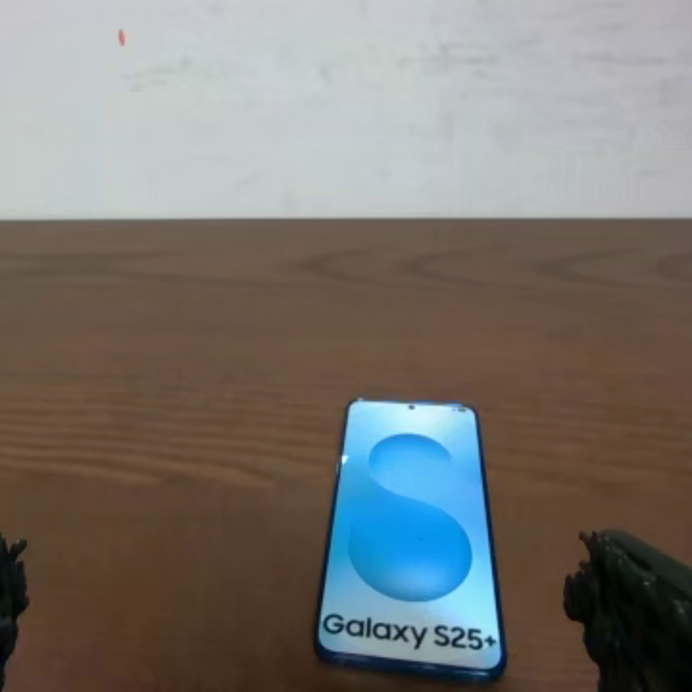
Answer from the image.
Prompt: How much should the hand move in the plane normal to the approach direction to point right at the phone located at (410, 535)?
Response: 5.4 centimetres right / 13.1 centimetres down

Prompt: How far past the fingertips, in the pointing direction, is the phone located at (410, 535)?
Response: 14.8 centimetres

